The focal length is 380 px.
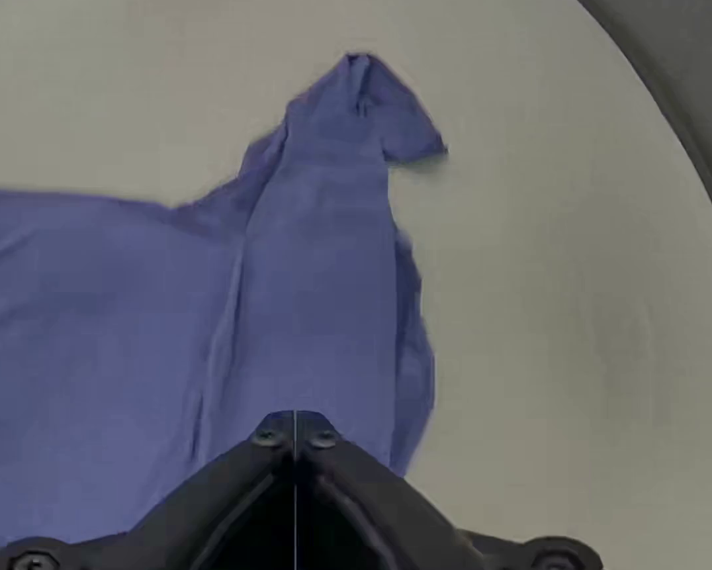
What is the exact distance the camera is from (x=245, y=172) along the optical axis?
321 mm

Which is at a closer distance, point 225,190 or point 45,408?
point 45,408

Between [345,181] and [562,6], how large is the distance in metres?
0.83

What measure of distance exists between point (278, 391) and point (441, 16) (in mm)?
617

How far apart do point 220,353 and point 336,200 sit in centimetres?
15.0

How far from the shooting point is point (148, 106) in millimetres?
351

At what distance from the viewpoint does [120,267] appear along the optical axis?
9.88 inches

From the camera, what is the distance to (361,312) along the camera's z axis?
10.24 inches

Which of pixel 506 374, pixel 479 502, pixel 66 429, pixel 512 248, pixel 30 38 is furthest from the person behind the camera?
pixel 30 38

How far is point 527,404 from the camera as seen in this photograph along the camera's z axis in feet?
0.89

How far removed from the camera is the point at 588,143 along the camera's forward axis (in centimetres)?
41.5

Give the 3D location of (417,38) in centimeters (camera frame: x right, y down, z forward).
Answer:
(10.2, -35.2, 46.7)

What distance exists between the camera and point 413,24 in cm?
48.6

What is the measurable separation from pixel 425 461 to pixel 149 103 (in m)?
0.45

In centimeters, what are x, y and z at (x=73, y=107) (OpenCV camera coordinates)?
(-34.8, -22.0, 34.1)

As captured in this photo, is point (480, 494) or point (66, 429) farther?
point (480, 494)

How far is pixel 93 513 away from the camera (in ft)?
0.58

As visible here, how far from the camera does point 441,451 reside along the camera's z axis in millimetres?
248

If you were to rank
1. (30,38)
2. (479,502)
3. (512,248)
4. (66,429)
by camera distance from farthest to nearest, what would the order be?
(30,38) → (512,248) → (479,502) → (66,429)

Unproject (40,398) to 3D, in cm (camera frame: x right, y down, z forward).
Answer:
(-22.3, 9.0, 19.9)

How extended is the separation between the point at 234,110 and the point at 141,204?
0.15 m

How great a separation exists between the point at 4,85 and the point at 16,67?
55 mm

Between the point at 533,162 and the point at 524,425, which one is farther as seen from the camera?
the point at 533,162
